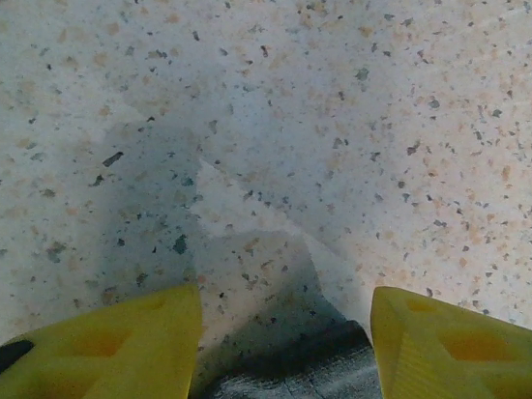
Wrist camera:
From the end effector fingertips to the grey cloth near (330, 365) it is 2.2 cm.
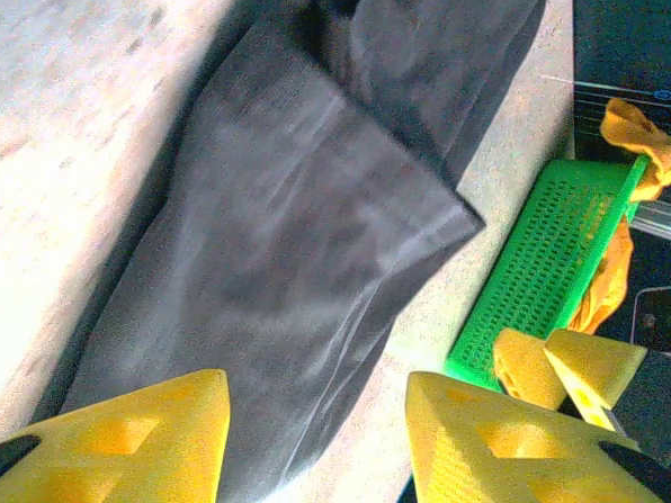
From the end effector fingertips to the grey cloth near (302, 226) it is 9.8 cm.
